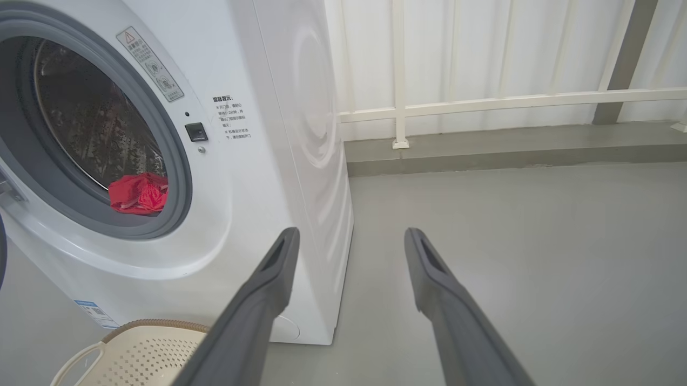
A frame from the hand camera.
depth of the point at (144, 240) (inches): 18
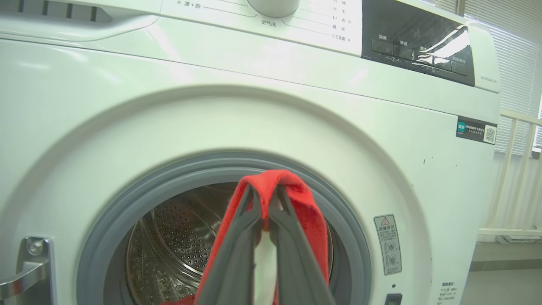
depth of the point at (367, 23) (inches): 8
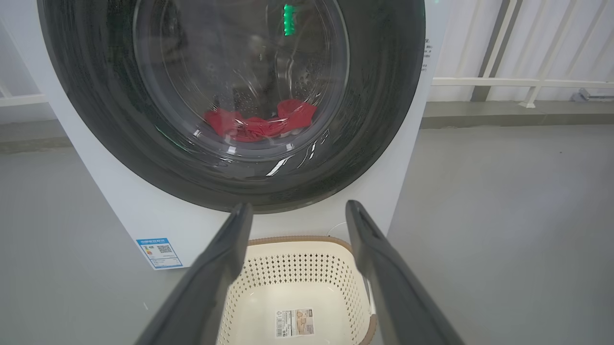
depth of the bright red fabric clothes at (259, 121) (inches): 19
